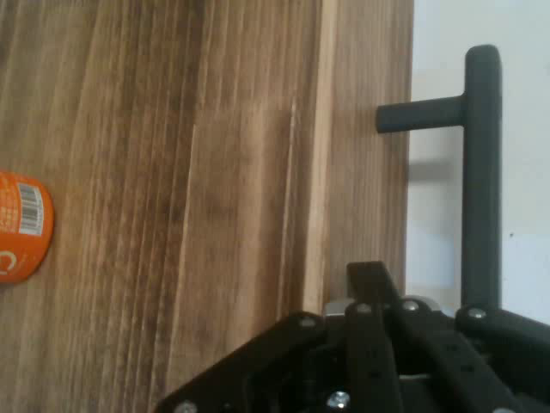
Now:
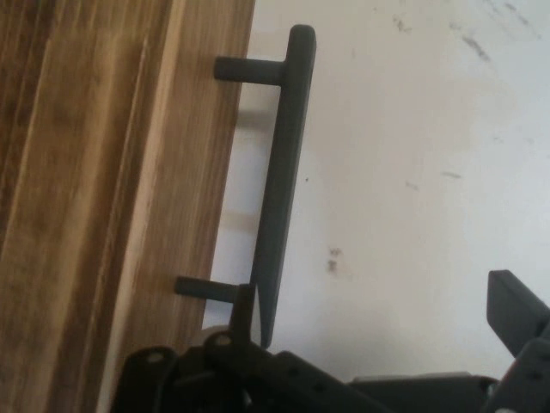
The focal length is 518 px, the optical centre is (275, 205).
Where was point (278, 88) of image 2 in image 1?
[459, 128]
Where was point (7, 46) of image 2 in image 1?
[156, 141]
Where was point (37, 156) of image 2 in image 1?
[194, 255]
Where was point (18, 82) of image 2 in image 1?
[169, 177]
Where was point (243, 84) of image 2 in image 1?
[411, 133]
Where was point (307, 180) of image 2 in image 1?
[513, 235]
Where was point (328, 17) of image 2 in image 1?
[507, 34]
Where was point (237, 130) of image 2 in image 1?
[411, 187]
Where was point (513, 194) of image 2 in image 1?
out of view
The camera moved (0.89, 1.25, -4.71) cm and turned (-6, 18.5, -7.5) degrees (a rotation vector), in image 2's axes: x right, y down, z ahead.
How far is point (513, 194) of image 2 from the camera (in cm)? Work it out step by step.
In image 1: out of view, so can't triangulate
Depth ≈ 32.2 cm
